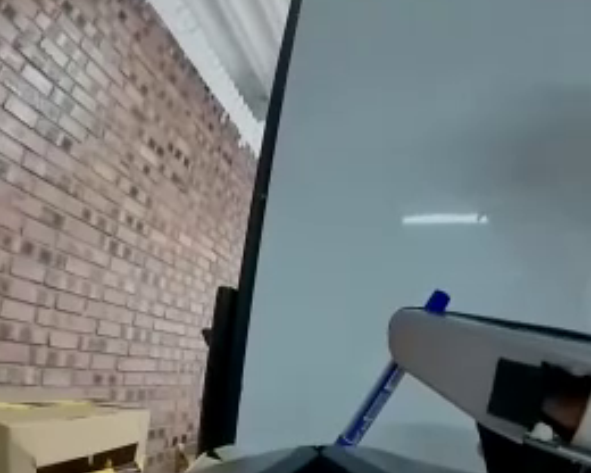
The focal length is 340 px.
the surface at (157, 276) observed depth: 142.7 cm
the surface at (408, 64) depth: 41.9 cm
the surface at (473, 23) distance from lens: 41.2 cm
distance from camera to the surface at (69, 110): 101.8 cm
